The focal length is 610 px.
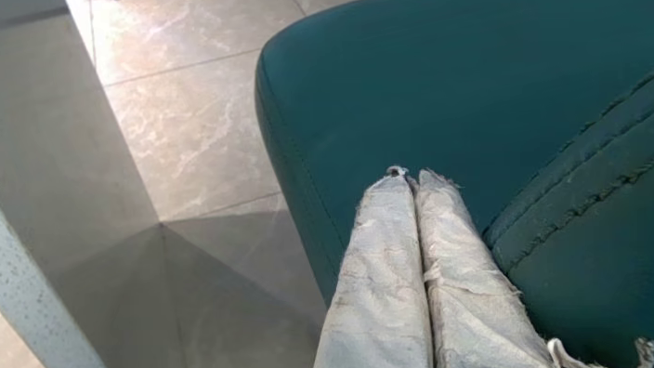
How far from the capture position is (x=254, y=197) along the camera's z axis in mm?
1222

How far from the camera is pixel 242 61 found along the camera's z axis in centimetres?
164.1

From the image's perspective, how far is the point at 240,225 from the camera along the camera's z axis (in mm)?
1153

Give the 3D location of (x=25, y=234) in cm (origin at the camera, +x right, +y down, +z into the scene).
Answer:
(-20.7, 3.6, 42.8)

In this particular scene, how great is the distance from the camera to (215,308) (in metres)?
1.005

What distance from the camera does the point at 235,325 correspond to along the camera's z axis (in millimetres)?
975

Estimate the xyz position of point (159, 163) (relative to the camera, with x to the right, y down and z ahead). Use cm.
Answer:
(-35.7, -4.3, 133.4)

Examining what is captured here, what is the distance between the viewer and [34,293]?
1.459 ft

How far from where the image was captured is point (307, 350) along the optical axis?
925 mm

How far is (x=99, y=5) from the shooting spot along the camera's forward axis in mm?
1972

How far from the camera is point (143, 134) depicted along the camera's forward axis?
1.426 m
